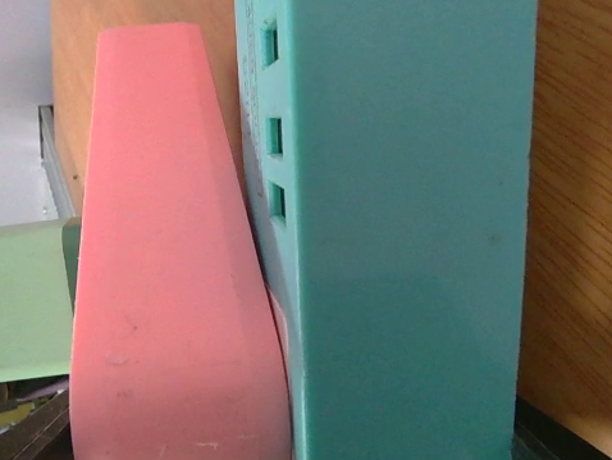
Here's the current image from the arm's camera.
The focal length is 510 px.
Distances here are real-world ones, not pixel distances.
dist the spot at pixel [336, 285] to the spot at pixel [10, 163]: 694mm
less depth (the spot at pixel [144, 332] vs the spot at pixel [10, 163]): the spot at pixel [144, 332]
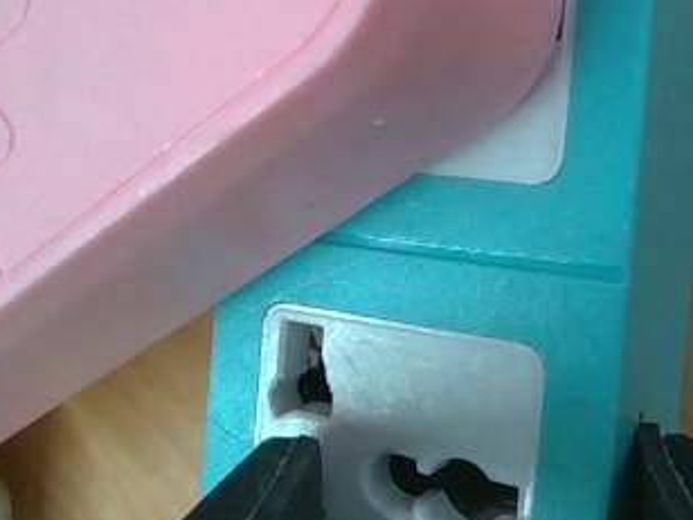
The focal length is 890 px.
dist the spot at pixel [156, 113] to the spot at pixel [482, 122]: 30mm
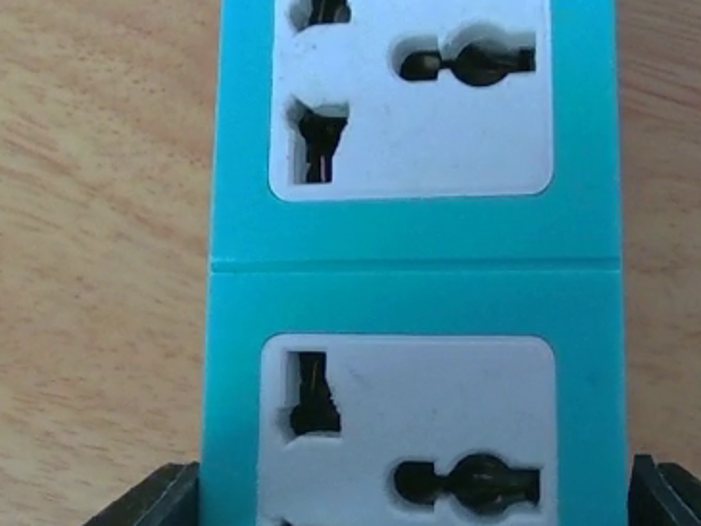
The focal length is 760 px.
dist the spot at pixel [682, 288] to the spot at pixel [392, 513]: 59mm
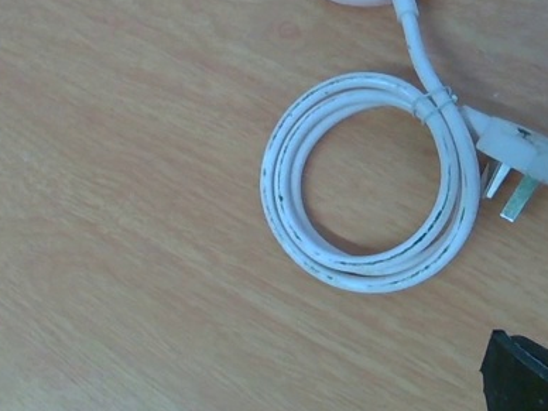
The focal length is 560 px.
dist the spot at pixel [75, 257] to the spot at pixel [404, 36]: 210mm
